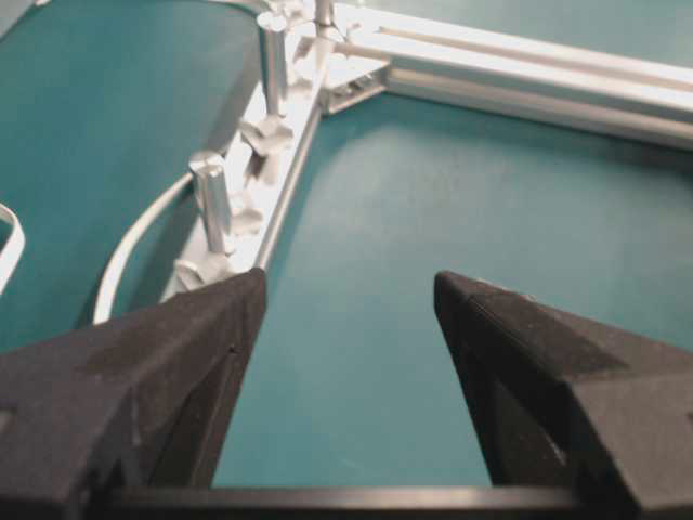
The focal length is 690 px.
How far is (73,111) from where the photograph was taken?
1.189 ft

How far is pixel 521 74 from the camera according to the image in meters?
0.349

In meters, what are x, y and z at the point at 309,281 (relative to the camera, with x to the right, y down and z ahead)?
(-0.012, 0.011, 0.310)

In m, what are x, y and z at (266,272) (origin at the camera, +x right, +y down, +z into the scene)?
(-0.031, 0.008, 0.311)

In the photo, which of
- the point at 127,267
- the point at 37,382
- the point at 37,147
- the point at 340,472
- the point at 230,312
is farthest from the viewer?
the point at 37,147

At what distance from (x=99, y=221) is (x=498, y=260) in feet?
0.616

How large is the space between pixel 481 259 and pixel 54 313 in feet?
0.628

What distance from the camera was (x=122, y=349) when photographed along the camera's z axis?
11.0cm

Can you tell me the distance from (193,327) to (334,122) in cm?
25.7

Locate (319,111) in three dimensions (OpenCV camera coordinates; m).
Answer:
(-0.008, -0.075, 0.356)

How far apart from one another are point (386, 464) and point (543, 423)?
180mm

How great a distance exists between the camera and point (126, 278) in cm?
30.7

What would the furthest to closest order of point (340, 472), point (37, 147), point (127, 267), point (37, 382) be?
point (37, 147)
point (127, 267)
point (340, 472)
point (37, 382)

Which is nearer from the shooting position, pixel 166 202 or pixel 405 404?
pixel 405 404

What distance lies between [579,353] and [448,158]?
0.868ft

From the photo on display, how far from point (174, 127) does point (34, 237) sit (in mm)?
91

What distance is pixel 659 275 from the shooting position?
31.9 centimetres

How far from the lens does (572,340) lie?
0.105m

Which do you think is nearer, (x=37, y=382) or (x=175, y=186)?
(x=37, y=382)

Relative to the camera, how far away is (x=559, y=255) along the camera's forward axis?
324 mm

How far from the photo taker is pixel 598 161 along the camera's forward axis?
1.174ft

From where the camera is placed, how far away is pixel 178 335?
0.119 m

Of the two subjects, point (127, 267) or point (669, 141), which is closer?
point (127, 267)
